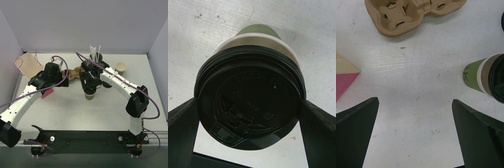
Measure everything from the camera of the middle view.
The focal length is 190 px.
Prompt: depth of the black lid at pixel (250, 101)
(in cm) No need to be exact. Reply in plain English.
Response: The black lid at pixel (250, 101) has a depth from the camera of 14 centimetres.

